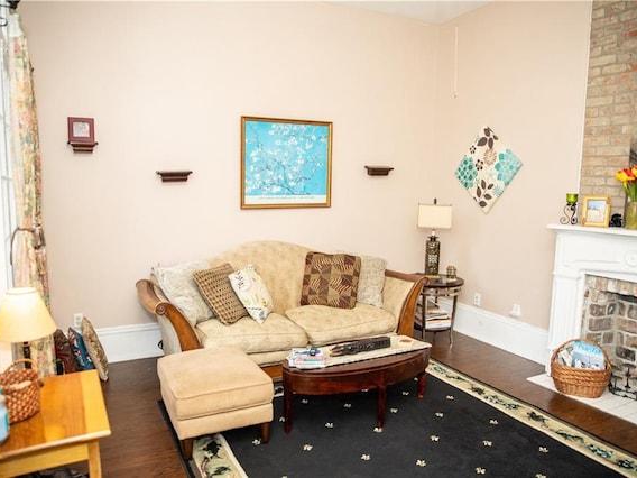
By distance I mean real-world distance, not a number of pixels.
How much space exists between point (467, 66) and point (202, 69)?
2619mm

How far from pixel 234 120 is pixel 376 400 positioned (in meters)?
2.64

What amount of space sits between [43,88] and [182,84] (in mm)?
1043

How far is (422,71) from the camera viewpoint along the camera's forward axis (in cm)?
522

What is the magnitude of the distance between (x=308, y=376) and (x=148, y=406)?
1.19 metres

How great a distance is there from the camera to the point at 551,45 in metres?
4.11

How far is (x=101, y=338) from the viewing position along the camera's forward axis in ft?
13.2

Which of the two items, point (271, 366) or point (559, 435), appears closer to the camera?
point (559, 435)

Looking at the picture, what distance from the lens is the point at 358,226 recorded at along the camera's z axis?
16.6ft

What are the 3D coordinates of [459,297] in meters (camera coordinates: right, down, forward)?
(1.48, 0.62, 5.15)

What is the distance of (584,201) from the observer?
3.73m

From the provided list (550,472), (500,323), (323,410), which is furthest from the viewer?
(500,323)

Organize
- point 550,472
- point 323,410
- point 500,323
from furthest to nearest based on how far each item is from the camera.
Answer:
point 500,323, point 323,410, point 550,472

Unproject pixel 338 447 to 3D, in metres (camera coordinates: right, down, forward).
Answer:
(0.11, 1.20, 2.82)

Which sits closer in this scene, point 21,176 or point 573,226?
point 21,176

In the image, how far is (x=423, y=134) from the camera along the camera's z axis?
5329mm

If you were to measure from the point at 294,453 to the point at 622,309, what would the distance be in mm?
2737

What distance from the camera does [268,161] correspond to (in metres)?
4.51

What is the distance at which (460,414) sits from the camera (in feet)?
10.6

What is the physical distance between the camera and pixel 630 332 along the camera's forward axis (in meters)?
3.69

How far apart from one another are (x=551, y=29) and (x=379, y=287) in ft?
8.54

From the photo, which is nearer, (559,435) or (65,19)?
(559,435)

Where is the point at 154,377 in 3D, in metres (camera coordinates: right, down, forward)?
(-1.27, 1.07, 3.75)
